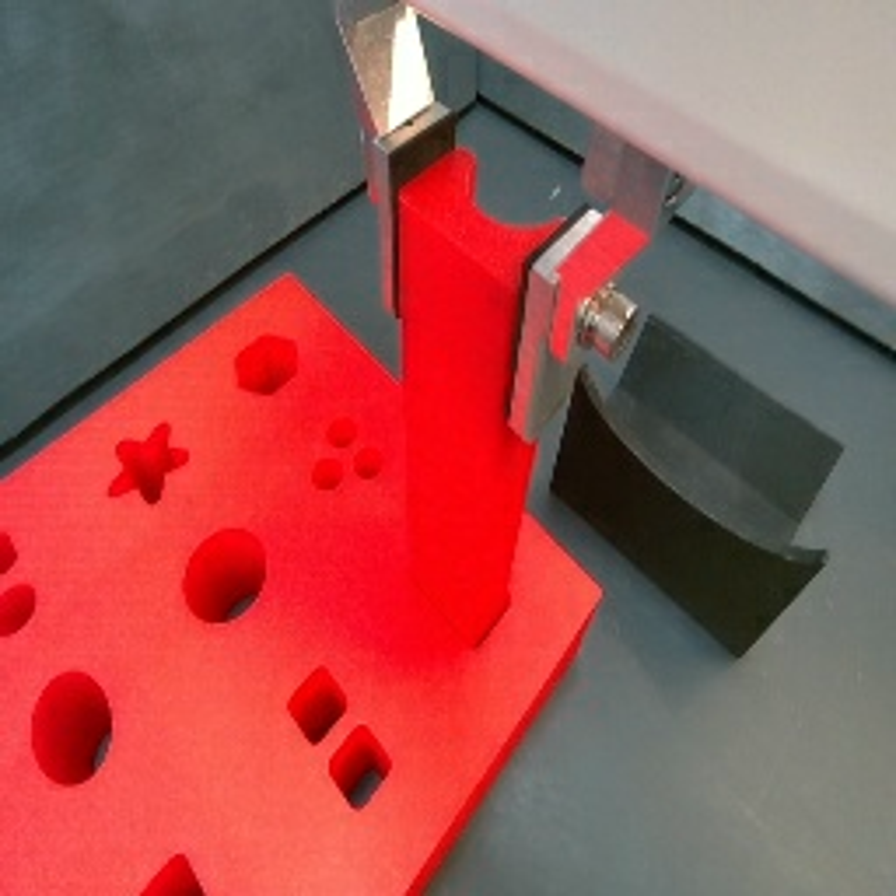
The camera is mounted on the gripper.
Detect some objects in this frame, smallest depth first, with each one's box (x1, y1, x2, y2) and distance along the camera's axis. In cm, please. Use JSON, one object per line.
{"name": "red board with holes", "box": [0, 280, 598, 896], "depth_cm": 21.5}
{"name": "black curved plastic part", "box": [553, 318, 844, 654], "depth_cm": 31.7}

